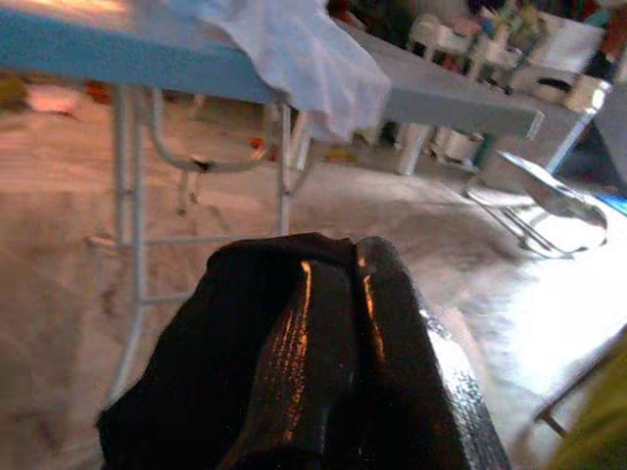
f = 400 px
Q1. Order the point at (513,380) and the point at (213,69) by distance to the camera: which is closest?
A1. The point at (213,69).

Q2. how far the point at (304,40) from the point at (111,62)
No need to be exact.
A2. 17 centimeters.

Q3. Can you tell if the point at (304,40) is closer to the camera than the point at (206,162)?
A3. Yep.

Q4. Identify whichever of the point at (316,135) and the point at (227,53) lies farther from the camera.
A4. The point at (316,135).

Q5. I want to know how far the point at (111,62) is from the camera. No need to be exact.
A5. 34 centimeters.

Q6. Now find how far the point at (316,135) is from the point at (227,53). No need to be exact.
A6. 12 centimeters.

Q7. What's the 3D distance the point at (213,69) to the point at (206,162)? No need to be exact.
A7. 52 centimeters.

